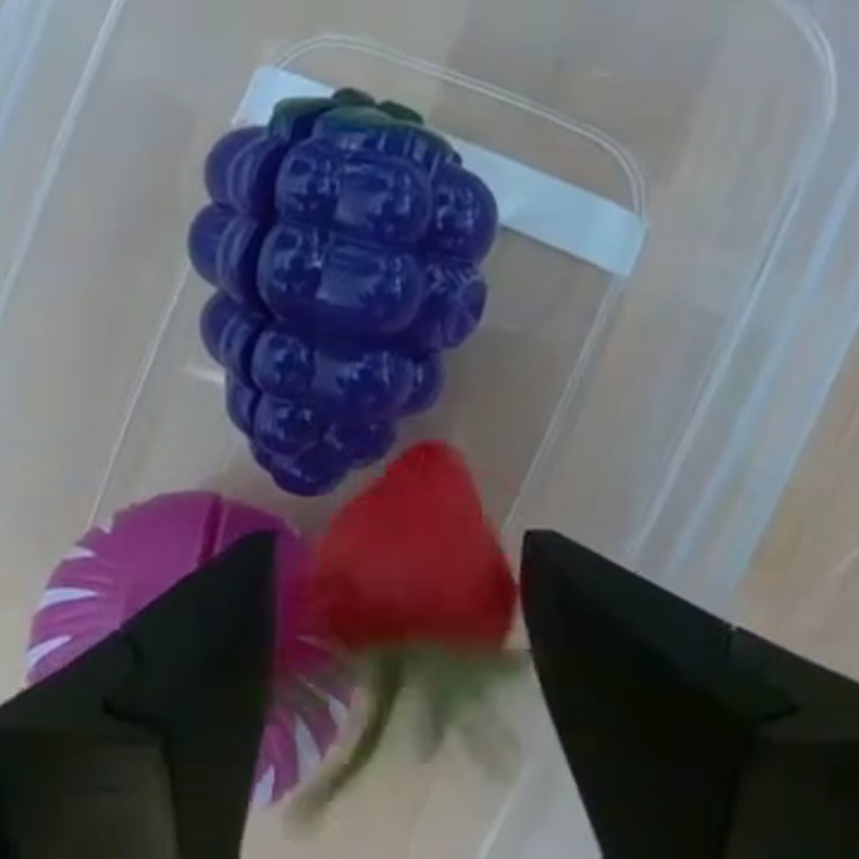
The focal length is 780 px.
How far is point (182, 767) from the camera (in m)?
0.063
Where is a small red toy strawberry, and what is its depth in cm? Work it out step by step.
Location: (406, 561)
Edges: (312, 627), (505, 631)
Size in pixels = √((505 − 312)² + (631 − 627)²) = 193 px
Real size ≈ 3.0 cm
Depth = focal length × real size / size in pixels = 780 × 3.0 / 193 = 12.1 cm
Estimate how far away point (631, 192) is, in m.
0.145
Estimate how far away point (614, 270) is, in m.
0.146
